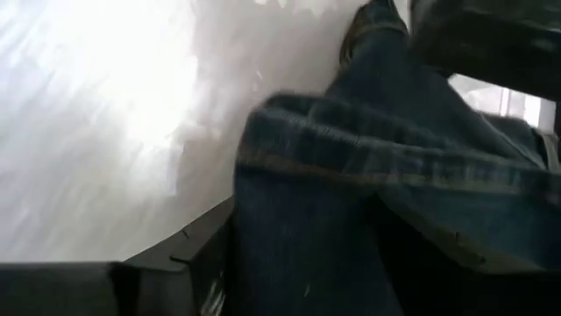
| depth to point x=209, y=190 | 13.2 centimetres |
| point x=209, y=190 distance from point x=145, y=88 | 5.3 centimetres |
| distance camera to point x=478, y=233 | 13.4 centimetres |
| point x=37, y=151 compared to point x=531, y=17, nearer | point x=531, y=17 |
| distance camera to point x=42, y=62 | 10.4 centimetres |
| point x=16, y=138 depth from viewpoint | 9.9 centimetres |
